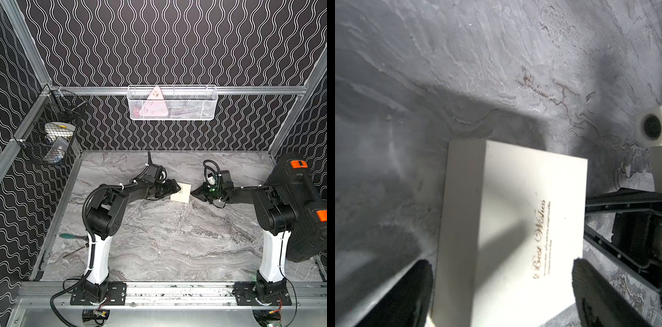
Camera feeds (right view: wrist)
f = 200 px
The cream-white sleeve near x=515, y=221 within 0.47 in of the fingers' ends? No.
